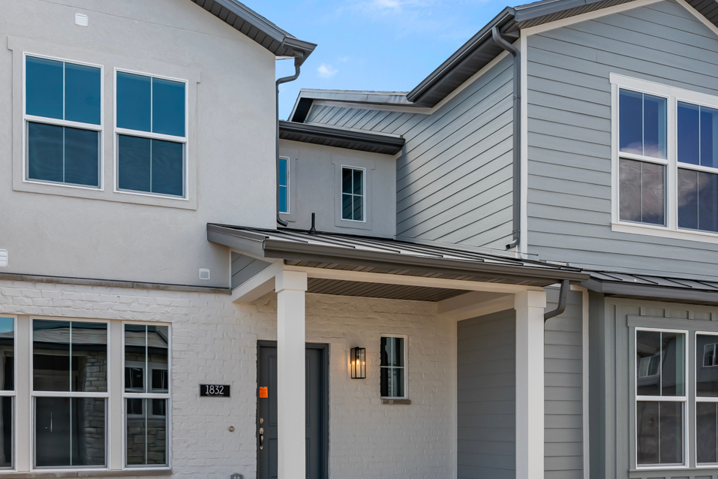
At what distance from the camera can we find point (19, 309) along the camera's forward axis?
7069 mm

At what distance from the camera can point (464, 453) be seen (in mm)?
8867

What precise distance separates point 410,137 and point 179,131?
12.7ft

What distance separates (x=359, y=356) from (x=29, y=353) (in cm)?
357

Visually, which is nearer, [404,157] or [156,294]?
[156,294]

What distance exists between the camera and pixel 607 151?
888 centimetres

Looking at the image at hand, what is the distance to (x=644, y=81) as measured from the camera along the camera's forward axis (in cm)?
926

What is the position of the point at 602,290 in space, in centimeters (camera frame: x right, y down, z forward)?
(263, 56, 808)

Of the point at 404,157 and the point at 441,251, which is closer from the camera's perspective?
the point at 441,251

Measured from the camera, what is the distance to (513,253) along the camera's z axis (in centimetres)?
822

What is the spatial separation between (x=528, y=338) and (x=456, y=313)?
1.52 metres

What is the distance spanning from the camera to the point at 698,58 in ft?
31.8

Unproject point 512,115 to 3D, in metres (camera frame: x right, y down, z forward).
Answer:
(1.72, -1.38, 8.52)

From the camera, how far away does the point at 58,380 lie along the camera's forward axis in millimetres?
7187

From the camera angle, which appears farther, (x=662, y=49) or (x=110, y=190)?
(x=662, y=49)

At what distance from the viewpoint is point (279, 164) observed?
1002 centimetres

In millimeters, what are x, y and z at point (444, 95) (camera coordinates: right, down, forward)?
(1134, -1898, 10089)

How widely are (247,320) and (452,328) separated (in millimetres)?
2707

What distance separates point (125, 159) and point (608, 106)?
5.56 meters

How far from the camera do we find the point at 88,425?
23.8 feet

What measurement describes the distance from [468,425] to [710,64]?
5.53 meters
